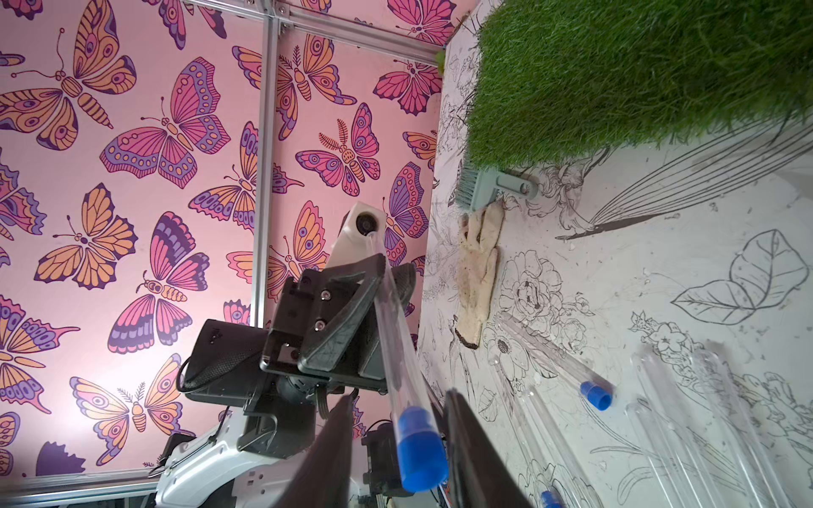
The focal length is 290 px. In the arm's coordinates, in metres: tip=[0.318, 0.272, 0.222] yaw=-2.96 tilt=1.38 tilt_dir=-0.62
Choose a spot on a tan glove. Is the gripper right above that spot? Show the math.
Tan glove: pixel (479, 268)
Where the gripper would land: (801, 393)
Offset right in the image ~ -0.270 m
Offset up in the image ~ 0.129 m
Image right, in the arm's axes = (cos(yaw), sin(yaw)) = (cos(-2.96), sin(-2.96)) = (-0.984, -0.181)
Image up, in the arm's axes = (-sin(yaw), cos(yaw)) = (0.181, -0.984)
Move = offset right * image right + offset up * image up = -0.270 * (-0.984, -0.181) + 0.129 * (0.181, -0.984) = (0.289, -0.078) m
Target = tip + move = (0.318, 0.272) + (0.289, -0.078) = (0.607, 0.194) m
Distance to move = sqrt(0.289**2 + (-0.078)**2) = 0.299 m
Lined up (within 0.02 m)? 0.299 >= 0.02, so no
